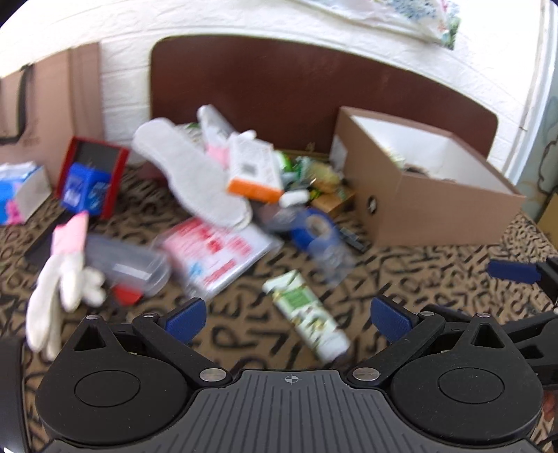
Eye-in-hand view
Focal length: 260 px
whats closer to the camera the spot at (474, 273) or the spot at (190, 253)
It's the spot at (190, 253).
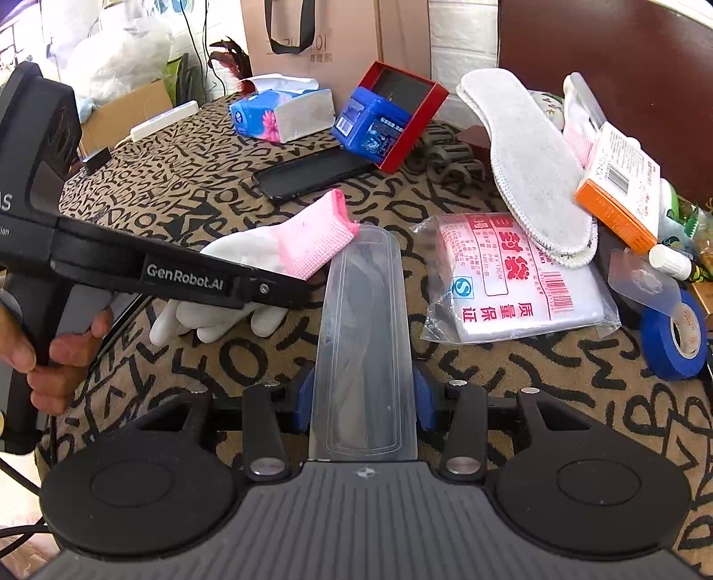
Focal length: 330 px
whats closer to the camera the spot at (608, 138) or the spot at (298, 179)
It's the spot at (608, 138).
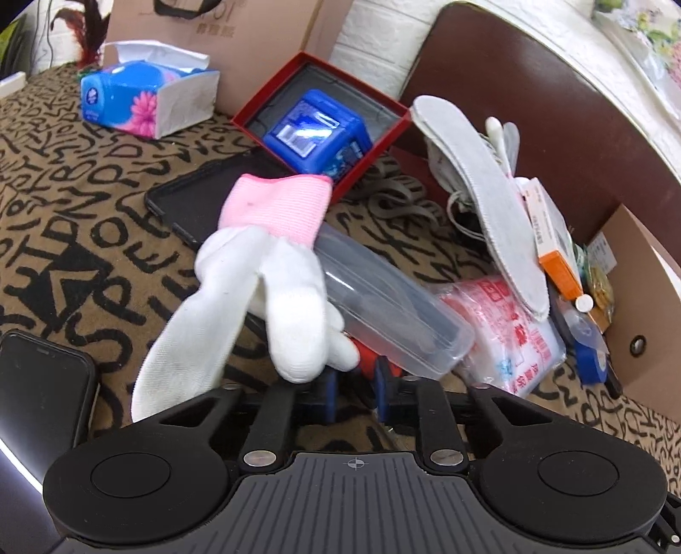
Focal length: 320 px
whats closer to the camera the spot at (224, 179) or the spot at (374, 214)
It's the spot at (224, 179).
